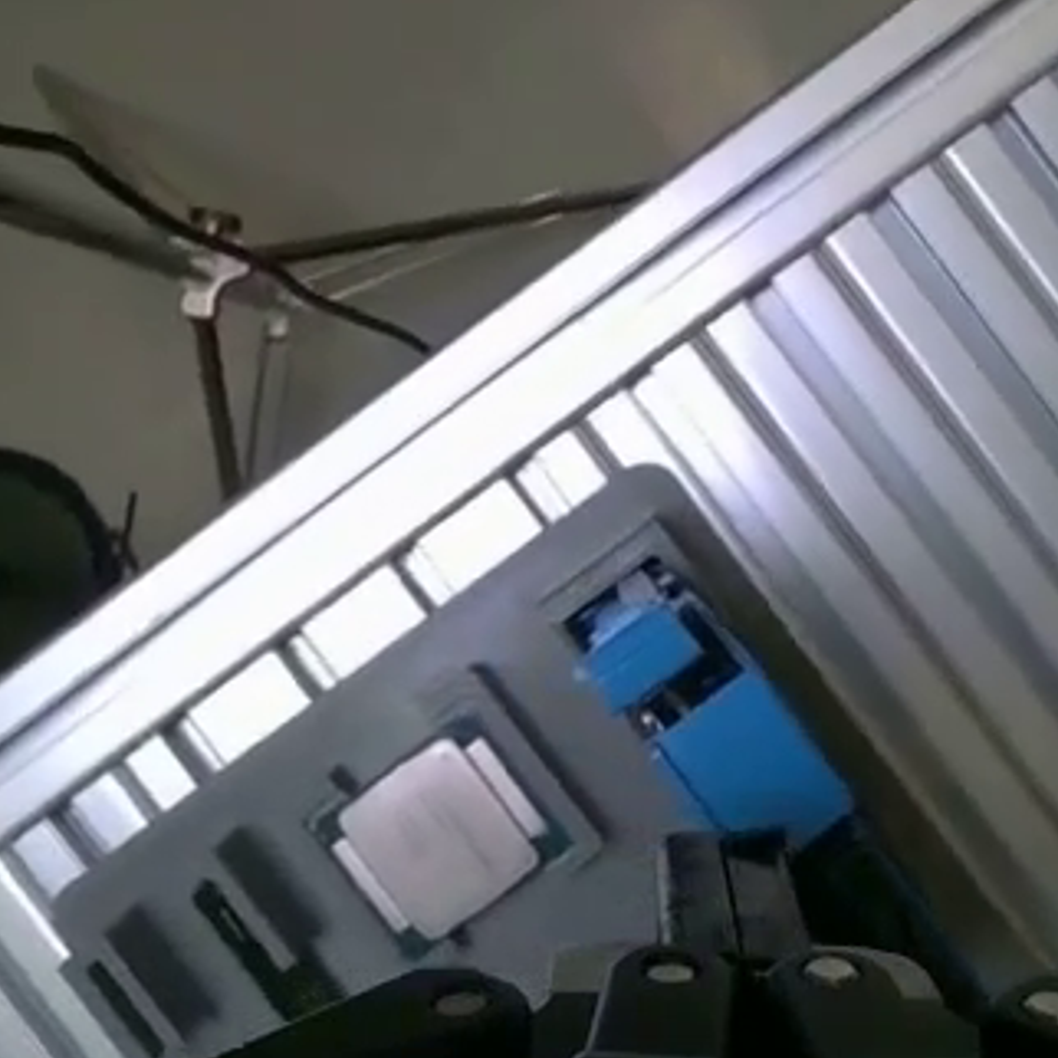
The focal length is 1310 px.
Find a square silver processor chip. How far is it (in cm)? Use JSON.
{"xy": [438, 832], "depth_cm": 33.3}
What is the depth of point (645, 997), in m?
0.117
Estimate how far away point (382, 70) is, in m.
1.146
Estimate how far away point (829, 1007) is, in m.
0.116
